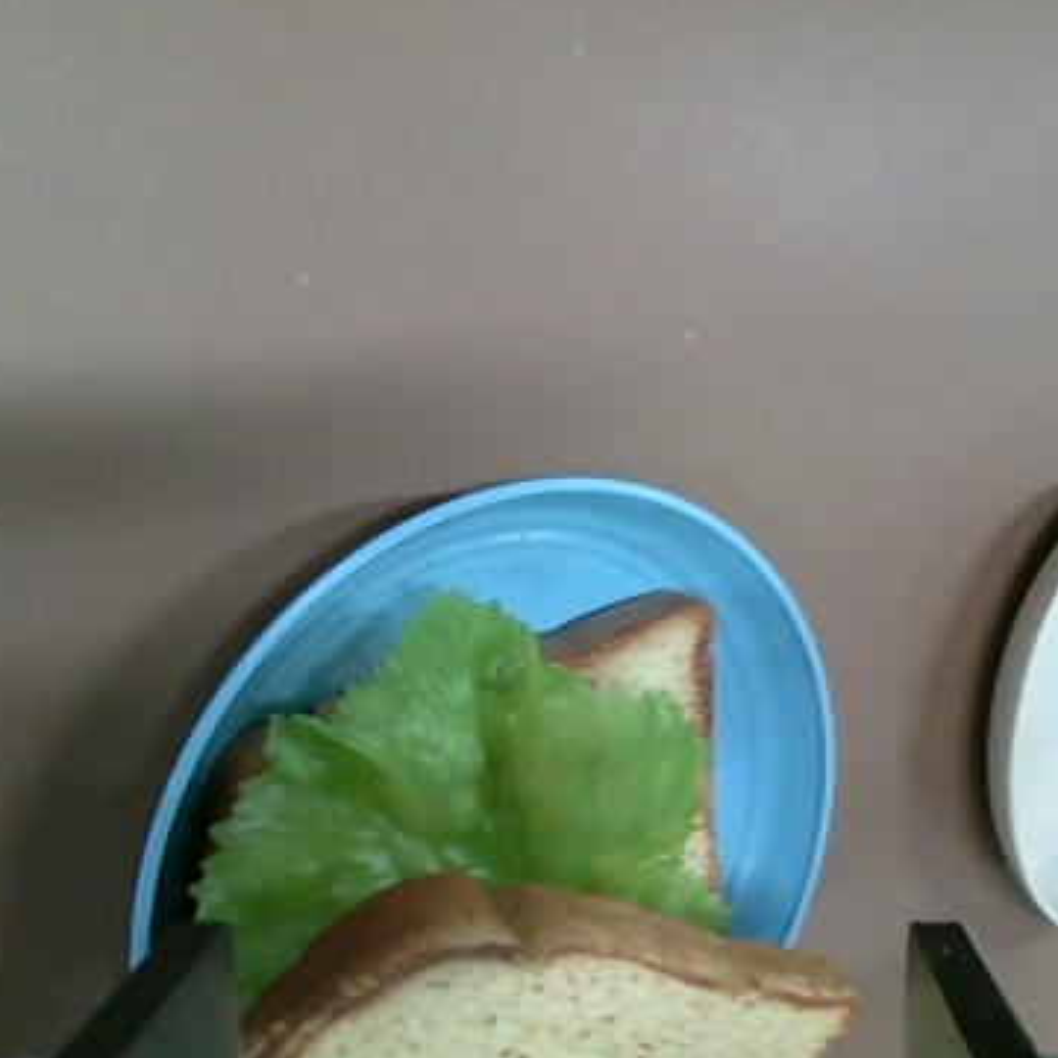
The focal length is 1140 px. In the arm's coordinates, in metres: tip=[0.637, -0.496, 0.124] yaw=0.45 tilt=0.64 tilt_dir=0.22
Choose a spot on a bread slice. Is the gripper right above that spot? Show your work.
Bread slice: at (524, 1044)
Going straight down, the gripper lands at: (318, 725)
Error right in the picture ≈ 0.025 m
Error up in the picture ≈ -0.066 m
Picture right, in the arm's axes = (cos(yaw), sin(yaw)) = (cos(0.45), sin(0.45)) = (0.900, 0.435)
Picture up, in the arm's axes = (-sin(yaw), cos(yaw)) = (-0.435, 0.900)
Move = error right · picture right + error up · picture up = 0.025 · (0.900, 0.435) + (-0.066) · (-0.435, 0.900) = (0.051, -0.049) m
New position = tip + move = (0.637, -0.496) + (0.051, -0.049) = (0.688, -0.545) m
Distance to move = √(0.051² + (-0.049)²) = 0.071 m
Lined up (within 0.02 m)? 0.071 ≥ 0.02, so no
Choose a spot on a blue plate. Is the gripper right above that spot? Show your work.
Blue plate: at (556, 548)
Going straight down, the gripper lands at: (318, 725)
Error right in the picture ≈ 0.076 m
Error up in the picture ≈ 0.022 m
Picture right, in the arm's axes = (cos(yaw), sin(yaw)) = (cos(0.45), sin(0.45)) = (0.900, 0.435)
Picture up, in the arm's axes = (-sin(yaw), cos(yaw)) = (-0.435, 0.900)
Move = error right · picture right + error up · picture up = 0.076 · (0.900, 0.435) + 0.022 · (-0.435, 0.900) = (0.059, 0.053) m
New position = tip + move = (0.637, -0.496) + (0.059, 0.053) = (0.696, -0.443) m
Distance to move = √(0.059² + 0.053²) = 0.079 m
Lined up (within 0.02 m)? 0.079 ≥ 0.02, so no
